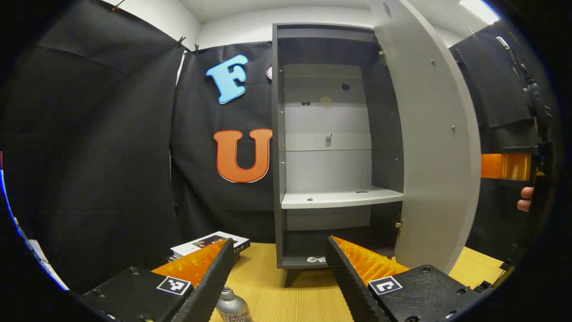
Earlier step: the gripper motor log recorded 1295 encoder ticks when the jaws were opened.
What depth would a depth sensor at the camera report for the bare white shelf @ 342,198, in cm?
Around 47.7 cm

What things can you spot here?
Open cabinet, large letters, bottle, flat box, black curtains, wooden surface, gripper fingers

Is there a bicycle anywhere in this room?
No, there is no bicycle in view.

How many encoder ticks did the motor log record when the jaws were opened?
1295 encoder ticks

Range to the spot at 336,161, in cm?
Around 71.4 cm

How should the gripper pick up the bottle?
Grip it gently around its body, keeping it upright.

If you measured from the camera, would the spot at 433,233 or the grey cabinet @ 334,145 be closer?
The spot at 433,233

